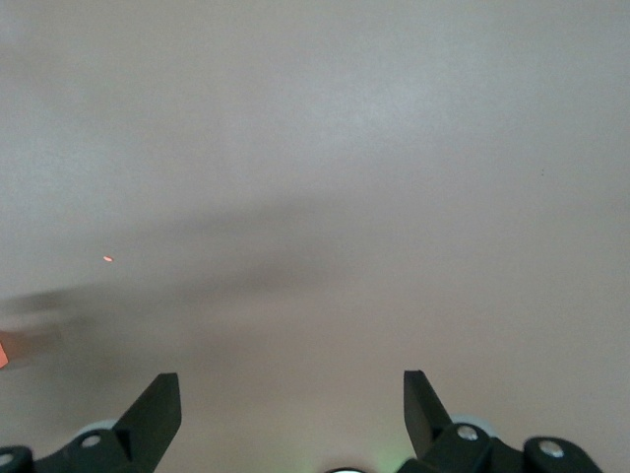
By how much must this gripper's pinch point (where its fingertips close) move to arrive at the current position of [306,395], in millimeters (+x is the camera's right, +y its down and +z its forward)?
(-9, 223, 519)

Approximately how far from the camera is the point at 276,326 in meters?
0.65

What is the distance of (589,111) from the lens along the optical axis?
56.0cm

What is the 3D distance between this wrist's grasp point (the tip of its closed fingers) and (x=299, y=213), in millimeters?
452

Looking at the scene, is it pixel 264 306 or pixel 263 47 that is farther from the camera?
pixel 264 306

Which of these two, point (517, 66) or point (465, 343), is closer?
point (517, 66)

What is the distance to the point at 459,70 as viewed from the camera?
21.65 inches

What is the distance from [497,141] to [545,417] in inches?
19.90

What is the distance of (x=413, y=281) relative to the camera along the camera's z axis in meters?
0.63

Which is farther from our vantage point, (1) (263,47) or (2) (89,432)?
(1) (263,47)

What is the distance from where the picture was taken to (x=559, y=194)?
59.0 cm

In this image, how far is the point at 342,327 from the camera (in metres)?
0.65

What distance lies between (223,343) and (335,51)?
0.50 meters

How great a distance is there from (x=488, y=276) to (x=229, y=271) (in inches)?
16.79

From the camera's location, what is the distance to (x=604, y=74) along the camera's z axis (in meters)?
0.55

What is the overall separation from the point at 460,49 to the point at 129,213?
1.841ft

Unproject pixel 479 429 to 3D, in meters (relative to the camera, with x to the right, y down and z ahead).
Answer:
(0.044, 0.052, 0.103)

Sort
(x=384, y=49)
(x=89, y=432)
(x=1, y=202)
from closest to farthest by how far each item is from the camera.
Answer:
(x=89, y=432) → (x=384, y=49) → (x=1, y=202)

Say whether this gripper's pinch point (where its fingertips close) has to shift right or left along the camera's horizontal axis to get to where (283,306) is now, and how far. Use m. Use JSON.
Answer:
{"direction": "left", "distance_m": 0.047}

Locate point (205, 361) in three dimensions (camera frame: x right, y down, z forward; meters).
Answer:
(-0.198, 0.217, 0.670)

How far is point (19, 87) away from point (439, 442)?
2.372ft

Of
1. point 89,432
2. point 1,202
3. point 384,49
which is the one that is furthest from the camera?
point 1,202

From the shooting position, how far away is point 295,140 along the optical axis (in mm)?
577

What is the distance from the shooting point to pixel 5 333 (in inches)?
26.05

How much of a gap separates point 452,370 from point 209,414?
1.465 ft

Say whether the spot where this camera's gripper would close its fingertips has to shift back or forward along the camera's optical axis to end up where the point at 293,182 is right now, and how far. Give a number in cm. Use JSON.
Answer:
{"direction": "forward", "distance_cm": 42.9}

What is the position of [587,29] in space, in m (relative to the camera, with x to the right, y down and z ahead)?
(0.381, -0.295, 0.534)
